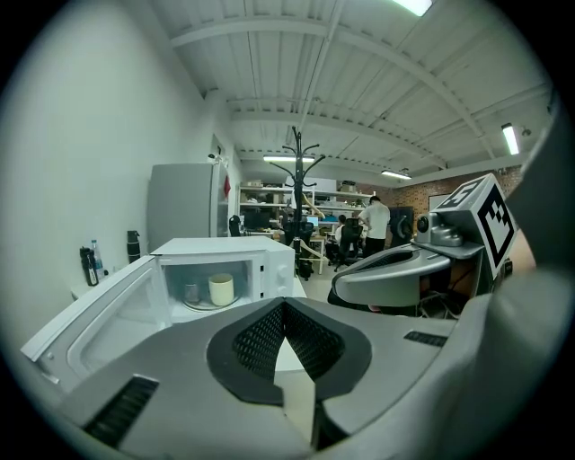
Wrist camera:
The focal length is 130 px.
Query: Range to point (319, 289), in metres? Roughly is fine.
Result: around 2.06m
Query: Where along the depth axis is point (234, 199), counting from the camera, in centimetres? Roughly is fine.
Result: around 321cm
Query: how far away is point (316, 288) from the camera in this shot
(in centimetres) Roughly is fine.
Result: around 209cm
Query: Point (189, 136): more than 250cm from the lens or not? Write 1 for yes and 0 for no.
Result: 0
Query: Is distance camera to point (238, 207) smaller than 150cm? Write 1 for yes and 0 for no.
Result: 0
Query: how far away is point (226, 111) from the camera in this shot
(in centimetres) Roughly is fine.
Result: around 163cm
